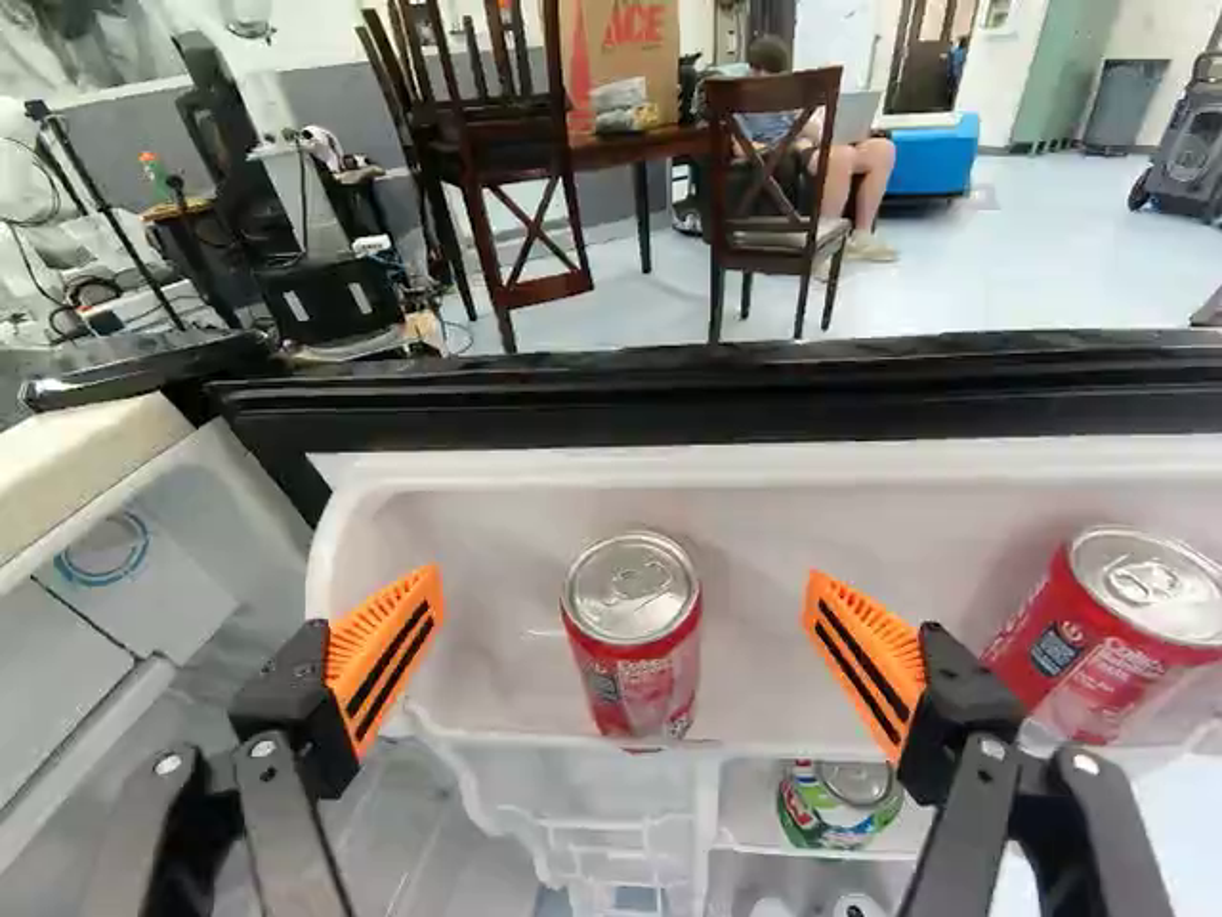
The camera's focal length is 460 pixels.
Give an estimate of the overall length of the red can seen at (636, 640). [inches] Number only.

3.6

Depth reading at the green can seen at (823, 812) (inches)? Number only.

10.9

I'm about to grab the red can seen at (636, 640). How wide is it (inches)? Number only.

2.0

